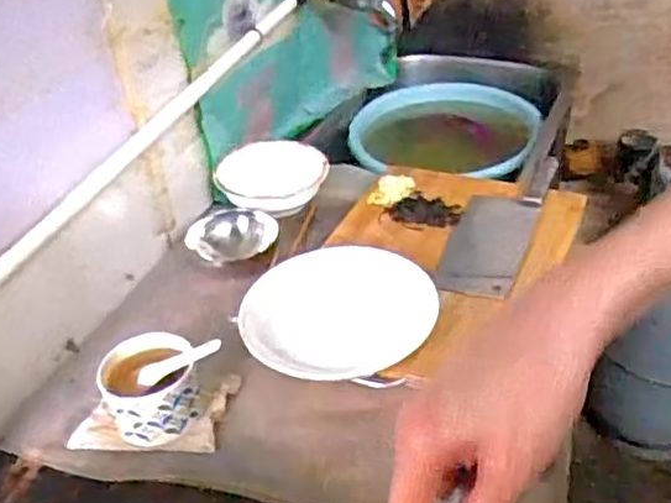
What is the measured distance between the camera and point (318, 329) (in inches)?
30.56

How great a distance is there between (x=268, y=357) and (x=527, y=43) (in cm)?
98.7

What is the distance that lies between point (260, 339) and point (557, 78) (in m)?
0.989

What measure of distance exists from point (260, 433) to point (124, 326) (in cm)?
24.0

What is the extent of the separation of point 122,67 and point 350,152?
0.504 metres

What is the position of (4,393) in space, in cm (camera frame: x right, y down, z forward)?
(-33.3, 14.3, 76.5)

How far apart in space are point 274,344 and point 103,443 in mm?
186

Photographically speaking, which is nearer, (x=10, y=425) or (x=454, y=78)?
(x=10, y=425)

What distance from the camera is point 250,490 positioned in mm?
653

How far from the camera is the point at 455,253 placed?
0.944 metres

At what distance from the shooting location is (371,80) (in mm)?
1388

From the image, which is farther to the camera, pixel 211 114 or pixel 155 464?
pixel 211 114

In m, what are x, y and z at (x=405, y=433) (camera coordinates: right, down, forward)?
(0.030, 0.078, 0.320)

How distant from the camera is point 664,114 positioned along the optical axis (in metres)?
1.589

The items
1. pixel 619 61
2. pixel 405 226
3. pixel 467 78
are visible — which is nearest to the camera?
pixel 405 226

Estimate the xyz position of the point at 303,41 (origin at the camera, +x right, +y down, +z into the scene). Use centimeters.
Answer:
(-5.0, -33.2, 119.2)

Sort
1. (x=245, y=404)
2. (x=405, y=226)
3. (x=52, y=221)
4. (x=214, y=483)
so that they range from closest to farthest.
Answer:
(x=214, y=483)
(x=245, y=404)
(x=52, y=221)
(x=405, y=226)

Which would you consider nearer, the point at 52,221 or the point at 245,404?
the point at 245,404

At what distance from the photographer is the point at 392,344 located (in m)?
0.760

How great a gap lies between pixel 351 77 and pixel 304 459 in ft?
2.762

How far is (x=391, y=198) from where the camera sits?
3.323ft

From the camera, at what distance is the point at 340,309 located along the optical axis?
0.793 m

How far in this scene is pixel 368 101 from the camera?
4.649 ft
